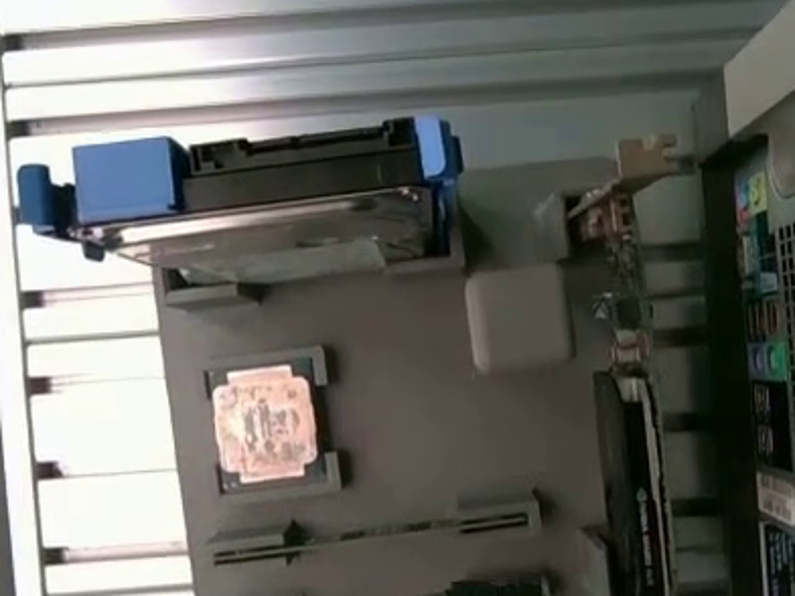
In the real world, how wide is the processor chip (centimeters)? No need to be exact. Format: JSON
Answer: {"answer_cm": 4}
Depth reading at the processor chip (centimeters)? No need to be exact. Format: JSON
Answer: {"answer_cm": 35}
